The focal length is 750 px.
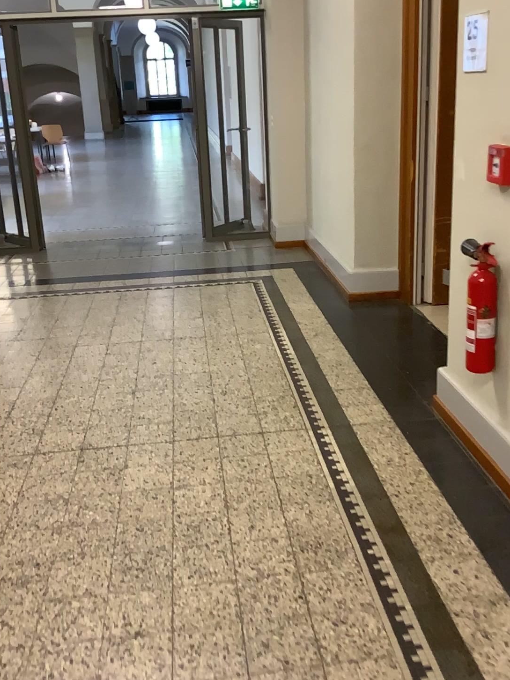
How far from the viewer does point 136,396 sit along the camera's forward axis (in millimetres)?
3850

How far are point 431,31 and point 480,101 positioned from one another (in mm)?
2029

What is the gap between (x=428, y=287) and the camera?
4731mm

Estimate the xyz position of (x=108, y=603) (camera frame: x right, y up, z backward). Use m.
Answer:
(-0.45, -0.81, -2.35)

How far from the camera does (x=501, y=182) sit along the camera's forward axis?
2664mm

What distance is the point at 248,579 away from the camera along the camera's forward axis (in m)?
2.44

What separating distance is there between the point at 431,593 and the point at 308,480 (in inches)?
30.6

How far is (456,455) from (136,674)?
1.60 m

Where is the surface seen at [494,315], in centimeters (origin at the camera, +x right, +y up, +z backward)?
(90, 9, -281)

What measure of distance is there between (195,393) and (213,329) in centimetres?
98

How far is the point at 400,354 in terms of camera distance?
421cm

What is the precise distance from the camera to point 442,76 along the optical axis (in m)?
4.47

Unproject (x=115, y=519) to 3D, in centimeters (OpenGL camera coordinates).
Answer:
(-51, -66, -278)

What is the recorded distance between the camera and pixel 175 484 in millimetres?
3007

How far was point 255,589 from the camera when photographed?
2.39 m

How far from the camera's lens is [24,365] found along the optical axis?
4.32 meters

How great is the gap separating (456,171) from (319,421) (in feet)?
4.19
